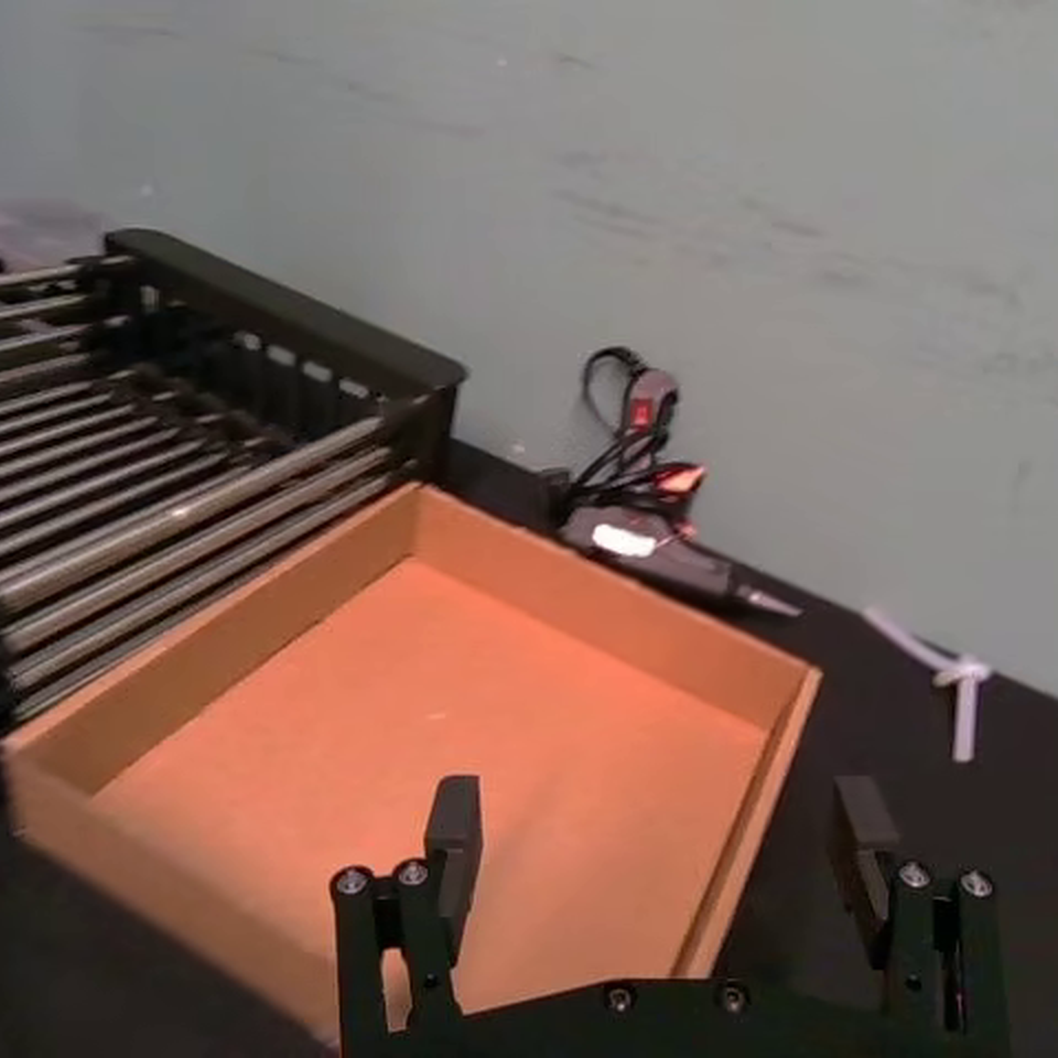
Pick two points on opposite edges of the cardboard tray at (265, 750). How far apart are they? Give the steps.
Actual span ≈ 20.1 cm
Opposite edges: (144, 652), (727, 926)
Apparent span = √((727 − 144)² + (926 − 652)²) = 644 px
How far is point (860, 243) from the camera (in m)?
0.39
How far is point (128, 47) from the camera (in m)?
0.52
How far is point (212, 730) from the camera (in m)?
0.31
